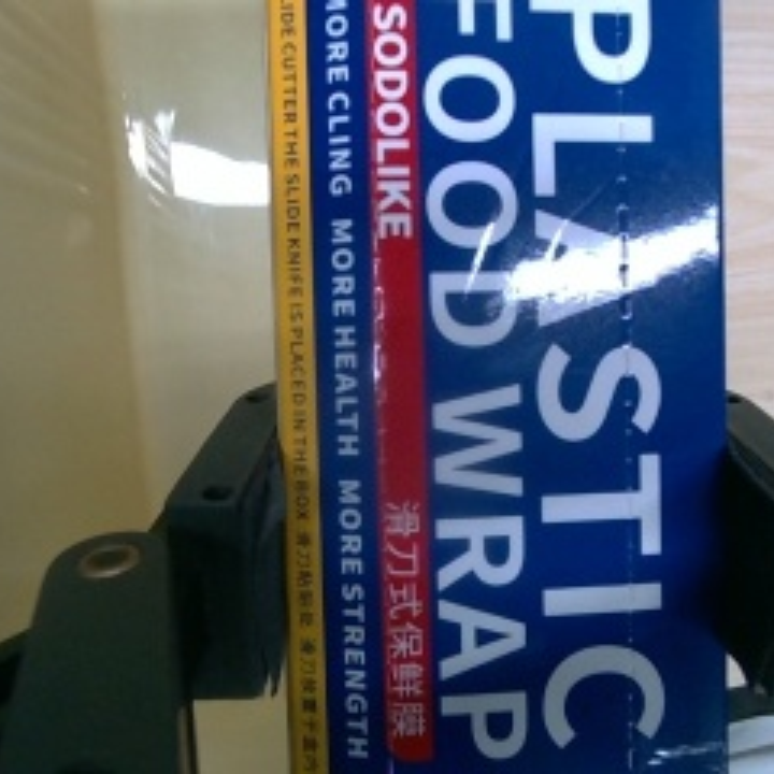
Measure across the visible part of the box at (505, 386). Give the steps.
Physical size ~ 5.2 cm
Opposite edges: (282, 386), (720, 386)
Apparent size = 720 - 282 = 438 px
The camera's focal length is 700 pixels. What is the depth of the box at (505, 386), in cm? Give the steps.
Depth = focal length * physical size / apparent size = 700 * 5.2 / 438 = 8.3 cm
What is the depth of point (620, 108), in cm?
8.3
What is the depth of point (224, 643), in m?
0.073
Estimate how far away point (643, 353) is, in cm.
8.4
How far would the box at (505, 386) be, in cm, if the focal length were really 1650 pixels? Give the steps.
Depth = focal length * physical size / apparent size = 1650 * 5.2 / 438 = 19.6 cm
